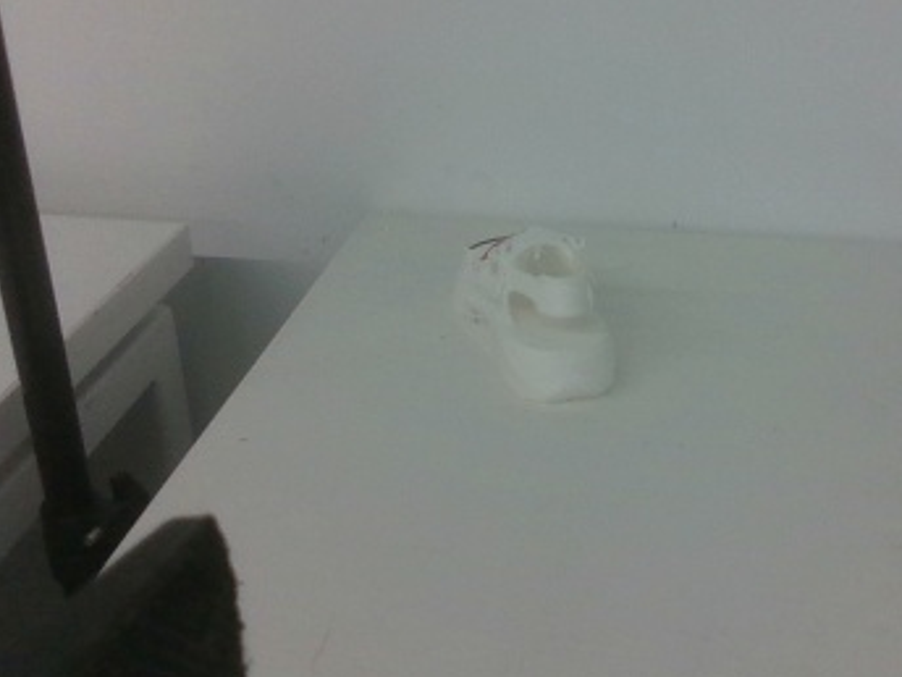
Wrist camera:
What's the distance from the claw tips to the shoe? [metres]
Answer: 0.398m
